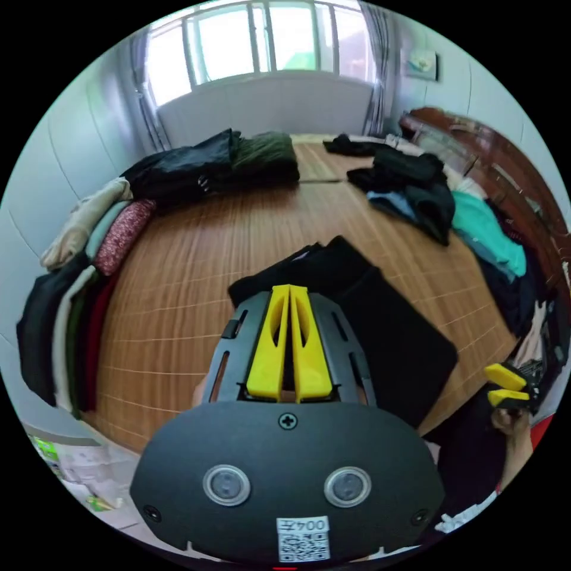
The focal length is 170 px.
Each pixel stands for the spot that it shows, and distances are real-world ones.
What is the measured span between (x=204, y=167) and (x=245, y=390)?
0.586 meters

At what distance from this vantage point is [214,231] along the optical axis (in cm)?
42.1

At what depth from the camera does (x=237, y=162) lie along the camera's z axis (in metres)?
0.436

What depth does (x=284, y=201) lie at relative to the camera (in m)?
0.470

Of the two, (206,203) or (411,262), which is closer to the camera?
(411,262)

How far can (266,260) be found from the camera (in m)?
0.361

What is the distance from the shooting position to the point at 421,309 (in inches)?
11.39

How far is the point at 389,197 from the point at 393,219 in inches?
3.02

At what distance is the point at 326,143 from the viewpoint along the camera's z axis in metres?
0.766

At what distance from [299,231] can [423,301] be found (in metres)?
0.337

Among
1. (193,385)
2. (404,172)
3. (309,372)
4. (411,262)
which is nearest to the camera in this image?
(309,372)

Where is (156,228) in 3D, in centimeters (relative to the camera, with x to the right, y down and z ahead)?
(-45.7, -21.6, 46.2)

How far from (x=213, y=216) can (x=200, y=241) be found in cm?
11.0

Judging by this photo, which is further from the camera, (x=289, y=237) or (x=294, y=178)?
(x=294, y=178)

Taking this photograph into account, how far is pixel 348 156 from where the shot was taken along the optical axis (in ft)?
2.317

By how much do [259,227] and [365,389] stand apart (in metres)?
0.423

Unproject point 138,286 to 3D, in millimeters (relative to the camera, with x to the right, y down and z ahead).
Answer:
(-395, -9, 345)

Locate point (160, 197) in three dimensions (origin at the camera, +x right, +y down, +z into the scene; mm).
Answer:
(-457, -336, 447)

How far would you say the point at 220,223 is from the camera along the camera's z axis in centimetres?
43.6

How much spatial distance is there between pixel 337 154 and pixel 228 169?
0.656 m

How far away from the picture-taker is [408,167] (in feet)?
1.514

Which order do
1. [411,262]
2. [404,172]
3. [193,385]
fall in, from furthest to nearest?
[404,172] → [411,262] → [193,385]

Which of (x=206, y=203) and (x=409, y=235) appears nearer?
(x=409, y=235)
